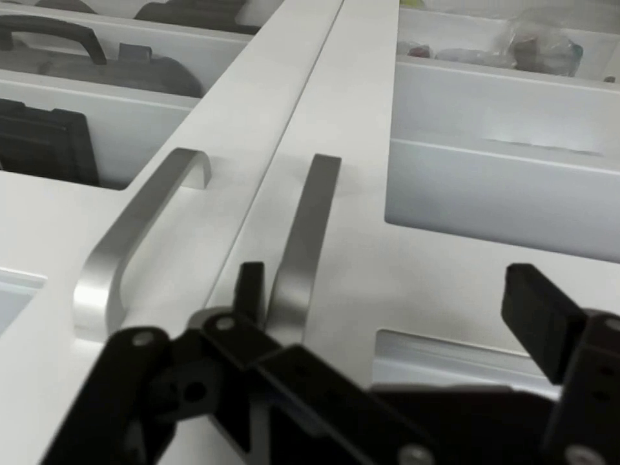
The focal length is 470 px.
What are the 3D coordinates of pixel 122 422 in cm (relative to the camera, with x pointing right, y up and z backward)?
(-3.3, -3.3, -8.3)

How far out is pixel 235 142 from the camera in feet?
0.898

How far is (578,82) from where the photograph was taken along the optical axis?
1.879ft

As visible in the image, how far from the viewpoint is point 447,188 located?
0.436 metres

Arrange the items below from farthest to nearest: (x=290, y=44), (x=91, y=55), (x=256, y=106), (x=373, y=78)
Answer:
1. (x=91, y=55)
2. (x=290, y=44)
3. (x=373, y=78)
4. (x=256, y=106)

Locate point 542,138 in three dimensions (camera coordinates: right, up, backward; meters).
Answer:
(0.293, 0.119, -0.607)

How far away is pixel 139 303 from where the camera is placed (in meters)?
0.175

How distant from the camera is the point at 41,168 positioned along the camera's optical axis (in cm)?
44.4

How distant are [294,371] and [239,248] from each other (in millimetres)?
118

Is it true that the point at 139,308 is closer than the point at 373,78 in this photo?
Yes

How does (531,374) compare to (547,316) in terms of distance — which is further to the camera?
(531,374)

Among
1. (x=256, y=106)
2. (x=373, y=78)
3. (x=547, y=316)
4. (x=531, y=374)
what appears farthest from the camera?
(x=373, y=78)

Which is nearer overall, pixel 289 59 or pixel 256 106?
pixel 256 106

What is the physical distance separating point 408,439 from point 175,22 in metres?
0.789

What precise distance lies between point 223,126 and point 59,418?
193 millimetres

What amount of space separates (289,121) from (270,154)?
0.144 ft

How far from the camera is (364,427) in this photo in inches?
2.95

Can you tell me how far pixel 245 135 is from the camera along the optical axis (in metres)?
0.281

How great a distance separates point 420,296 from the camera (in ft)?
0.655

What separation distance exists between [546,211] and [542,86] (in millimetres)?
216

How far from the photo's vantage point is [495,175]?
1.376ft

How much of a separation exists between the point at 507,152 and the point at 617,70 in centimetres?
54.0

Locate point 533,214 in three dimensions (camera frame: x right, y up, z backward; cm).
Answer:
(20.2, 1.6, -43.6)
